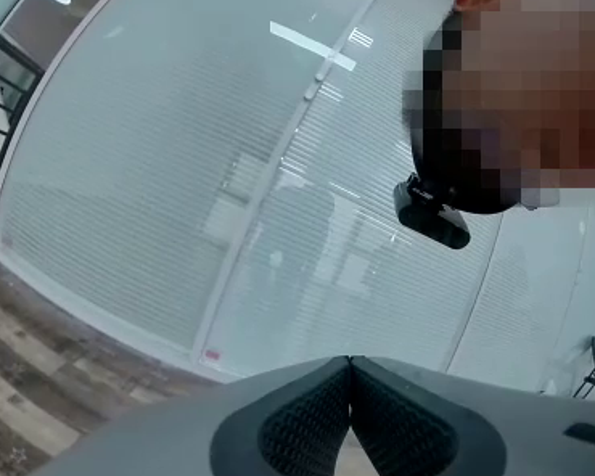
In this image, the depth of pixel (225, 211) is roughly eighty centimetres.
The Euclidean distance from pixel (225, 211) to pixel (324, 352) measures sixty-two centimetres.
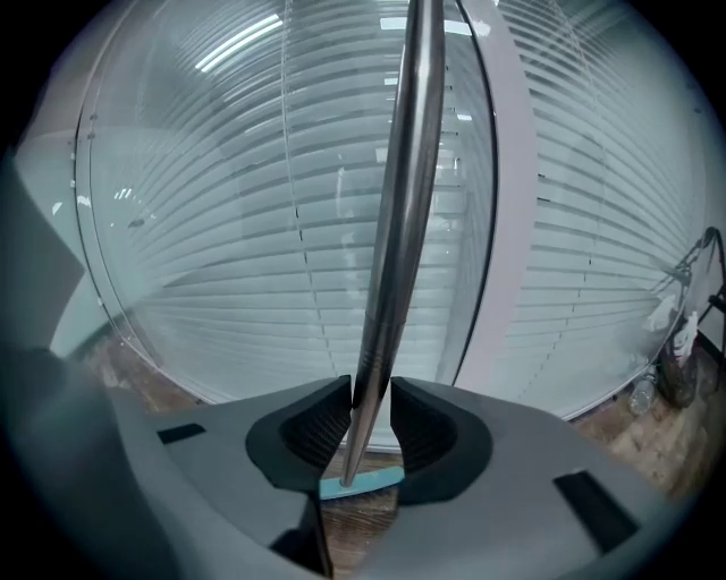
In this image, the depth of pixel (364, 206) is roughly fourteen centimetres.
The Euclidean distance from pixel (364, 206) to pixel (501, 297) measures seventeen centimetres.
